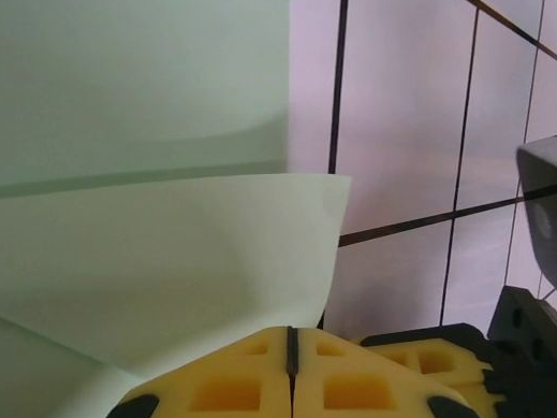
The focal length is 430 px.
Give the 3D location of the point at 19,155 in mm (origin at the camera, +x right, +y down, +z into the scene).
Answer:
(-45, -9, 74)

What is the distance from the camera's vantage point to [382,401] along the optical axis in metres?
0.070

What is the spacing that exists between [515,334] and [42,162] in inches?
5.81

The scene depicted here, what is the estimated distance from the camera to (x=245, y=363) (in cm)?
7.5

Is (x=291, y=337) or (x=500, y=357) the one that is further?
(x=500, y=357)

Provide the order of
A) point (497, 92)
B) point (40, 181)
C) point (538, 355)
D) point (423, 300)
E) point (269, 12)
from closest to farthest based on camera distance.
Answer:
point (40, 181) → point (269, 12) → point (538, 355) → point (423, 300) → point (497, 92)

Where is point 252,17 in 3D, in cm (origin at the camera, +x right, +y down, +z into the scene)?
(-0.6, -4.7, 10.4)

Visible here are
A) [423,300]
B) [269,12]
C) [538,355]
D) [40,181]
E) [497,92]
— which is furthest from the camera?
[497,92]

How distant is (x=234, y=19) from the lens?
0.100m

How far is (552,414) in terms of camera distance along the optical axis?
0.333 feet

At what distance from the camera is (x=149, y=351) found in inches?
3.90

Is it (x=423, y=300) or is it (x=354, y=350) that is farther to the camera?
(x=423, y=300)

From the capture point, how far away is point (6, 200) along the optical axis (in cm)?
7.4

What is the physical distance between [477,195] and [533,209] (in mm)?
110

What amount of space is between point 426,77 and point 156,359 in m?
0.142

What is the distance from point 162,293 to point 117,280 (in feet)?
0.039

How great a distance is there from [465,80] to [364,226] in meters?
0.096

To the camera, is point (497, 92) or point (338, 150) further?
point (497, 92)

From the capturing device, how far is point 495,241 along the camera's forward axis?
260 mm

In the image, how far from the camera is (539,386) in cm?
11.1

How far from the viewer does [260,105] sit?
110 mm

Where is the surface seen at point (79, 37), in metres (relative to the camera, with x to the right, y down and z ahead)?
(-0.037, -0.032, 0.077)

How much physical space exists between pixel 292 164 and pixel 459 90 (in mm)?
113
